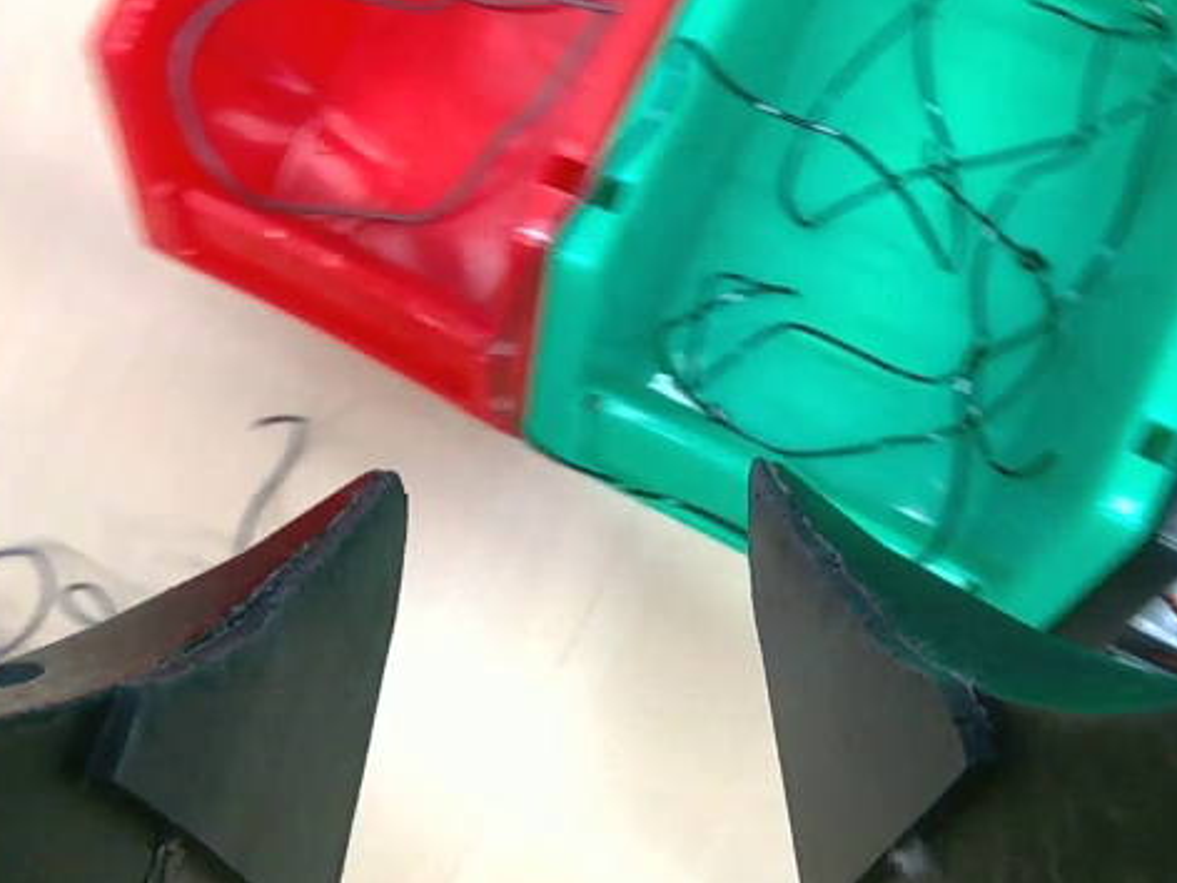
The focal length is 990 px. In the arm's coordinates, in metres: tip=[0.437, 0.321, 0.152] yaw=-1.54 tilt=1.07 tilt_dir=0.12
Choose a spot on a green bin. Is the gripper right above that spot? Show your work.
Green bin: at (617, 318)
Spot straight below the gripper: (648, 509)
Gap right in the picture: about -0.003 m
Gap up in the picture: about 0.042 m
Picture right, in the arm's axes = (cos(yaw), sin(yaw)) = (cos(-1.54), sin(-1.54)) = (0.031, -1.000)
Picture up, in the arm's axes = (-sin(yaw), cos(yaw)) = (1.000, 0.031)
Move = gap right * picture right + gap up * picture up = -0.003 * (0.031, -1.000) + 0.042 * (1.000, 0.031) = (0.042, 0.004) m
Target = tip + move = (0.437, 0.321) + (0.042, 0.004) = (0.479, 0.325) m
Length of the move = sqrt(0.042^2 + 0.004^2) = 0.042 m
Lined up (within 0.02 m)? 0.042 >= 0.02, so no
